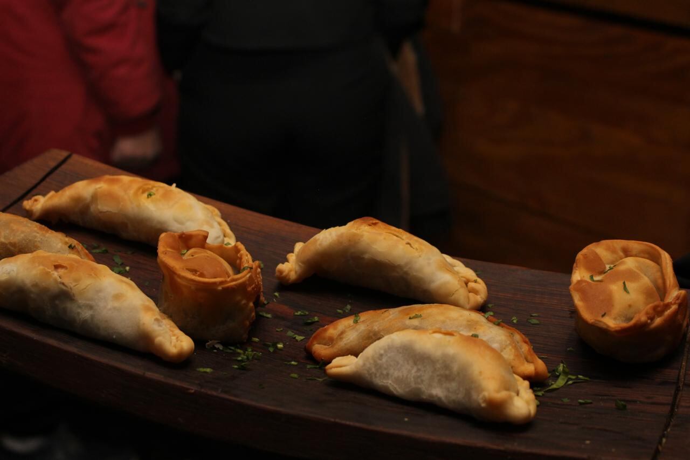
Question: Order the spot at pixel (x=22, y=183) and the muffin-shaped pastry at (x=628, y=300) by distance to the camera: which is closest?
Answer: The muffin-shaped pastry at (x=628, y=300).

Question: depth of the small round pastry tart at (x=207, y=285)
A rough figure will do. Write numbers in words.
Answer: Seventy centimetres.

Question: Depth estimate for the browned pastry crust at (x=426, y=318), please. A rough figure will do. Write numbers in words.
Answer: Seventy centimetres.

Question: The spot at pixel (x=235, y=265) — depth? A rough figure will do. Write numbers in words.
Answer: Seventy-four centimetres.

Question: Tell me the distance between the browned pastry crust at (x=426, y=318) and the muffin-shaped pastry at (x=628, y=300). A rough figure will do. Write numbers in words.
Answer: Eleven centimetres.

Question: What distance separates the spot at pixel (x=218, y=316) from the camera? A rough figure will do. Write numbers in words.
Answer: Seventy-one centimetres.

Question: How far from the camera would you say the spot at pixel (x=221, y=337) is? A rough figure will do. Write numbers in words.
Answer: Seventy-one centimetres.

